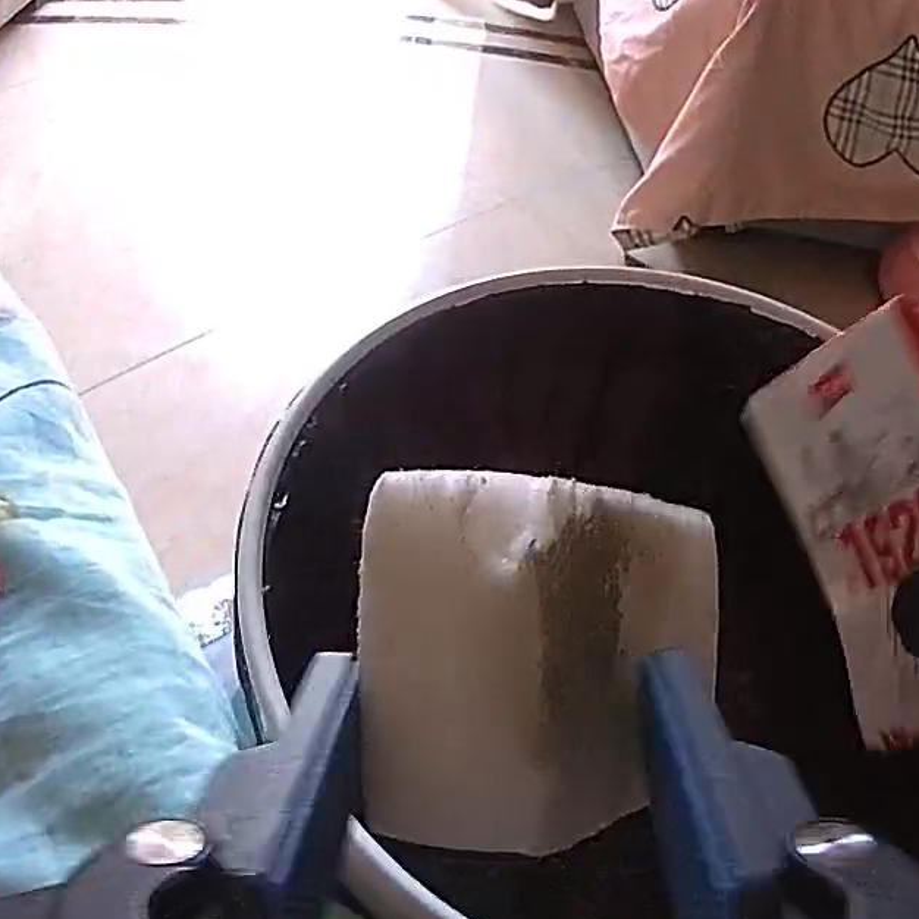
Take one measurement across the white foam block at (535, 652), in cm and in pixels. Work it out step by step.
Physical size ~ 4.4 cm
Opposite edges: (525, 851), (545, 477)
Size in pixels = sqrt((545 - 525)**2 + (851 - 477)**2) = 375 px
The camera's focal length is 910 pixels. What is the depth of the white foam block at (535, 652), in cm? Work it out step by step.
Depth = focal length * physical size / size in pixels = 910 * 4.4 / 375 = 10.7 cm
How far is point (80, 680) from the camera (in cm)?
16.6
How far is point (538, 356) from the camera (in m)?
0.263
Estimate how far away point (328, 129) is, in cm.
136.9
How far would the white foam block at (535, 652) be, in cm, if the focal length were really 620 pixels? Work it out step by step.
Depth = focal length * physical size / size in pixels = 620 * 4.4 / 375 = 7.3 cm
